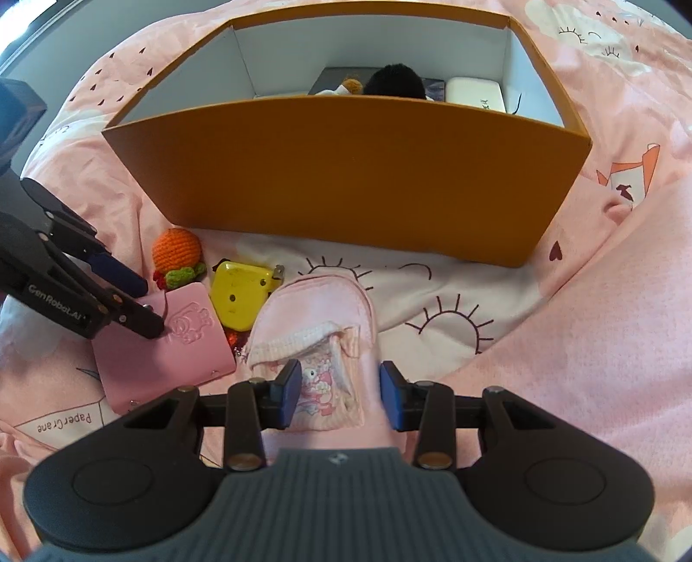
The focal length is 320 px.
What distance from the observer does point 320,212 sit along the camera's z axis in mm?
187

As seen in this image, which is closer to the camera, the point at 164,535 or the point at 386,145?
the point at 164,535

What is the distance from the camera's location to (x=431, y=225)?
0.17 meters

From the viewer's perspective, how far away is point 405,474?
52 mm

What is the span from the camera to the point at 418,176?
0.470 feet

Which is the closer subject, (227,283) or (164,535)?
(164,535)

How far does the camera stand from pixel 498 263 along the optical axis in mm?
186

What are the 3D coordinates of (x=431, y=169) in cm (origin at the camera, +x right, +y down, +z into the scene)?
(4.2, -5.5, 13.7)

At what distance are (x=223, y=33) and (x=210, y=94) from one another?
3.04 inches

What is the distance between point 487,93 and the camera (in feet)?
0.77

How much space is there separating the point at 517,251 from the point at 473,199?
0.05 metres

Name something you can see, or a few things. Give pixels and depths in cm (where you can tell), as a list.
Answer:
- white case [473, 93]: 23.4 cm
- pale pink pouch [320, 311]
- wallet [172, 346]
- orange box [346, 172]: 15.3 cm

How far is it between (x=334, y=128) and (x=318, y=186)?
41 mm

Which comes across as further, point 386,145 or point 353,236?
point 353,236

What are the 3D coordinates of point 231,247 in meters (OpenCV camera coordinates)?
(-0.078, -0.031, 0.224)

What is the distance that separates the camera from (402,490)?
47mm

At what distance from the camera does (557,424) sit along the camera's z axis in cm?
6.1

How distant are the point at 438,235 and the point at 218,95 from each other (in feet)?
0.83
